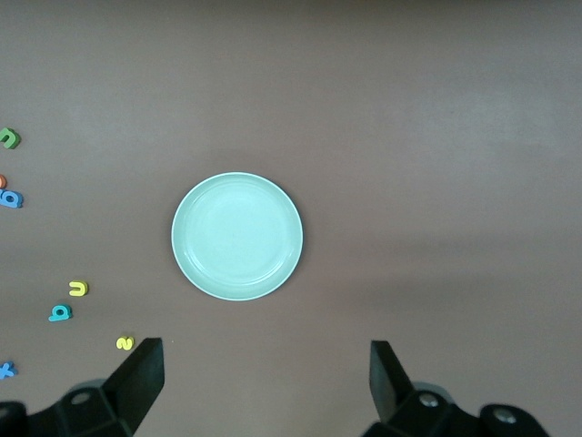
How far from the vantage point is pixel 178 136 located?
21.01 inches

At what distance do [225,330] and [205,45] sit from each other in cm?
44.6

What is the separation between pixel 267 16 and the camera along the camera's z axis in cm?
51.6

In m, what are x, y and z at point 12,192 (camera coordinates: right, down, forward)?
(-0.425, -0.041, 0.527)

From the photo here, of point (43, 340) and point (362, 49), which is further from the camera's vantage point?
point (43, 340)

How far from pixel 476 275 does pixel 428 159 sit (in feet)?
0.689

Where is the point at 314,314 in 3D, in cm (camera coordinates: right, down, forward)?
(3.4, 15.6, 58.1)

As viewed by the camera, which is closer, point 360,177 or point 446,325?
point 360,177

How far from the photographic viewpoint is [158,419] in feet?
1.960

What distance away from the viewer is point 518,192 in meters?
0.567

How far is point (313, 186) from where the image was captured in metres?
0.552

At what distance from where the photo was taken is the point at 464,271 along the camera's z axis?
0.580m

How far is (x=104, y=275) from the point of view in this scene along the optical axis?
0.559 metres

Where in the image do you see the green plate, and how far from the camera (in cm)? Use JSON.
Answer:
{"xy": [237, 237], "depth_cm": 55.5}

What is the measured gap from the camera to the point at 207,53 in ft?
1.702

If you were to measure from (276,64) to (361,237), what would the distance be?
11.65 inches

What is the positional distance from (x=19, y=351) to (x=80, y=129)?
1.234 ft

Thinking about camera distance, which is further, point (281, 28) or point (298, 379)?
point (298, 379)
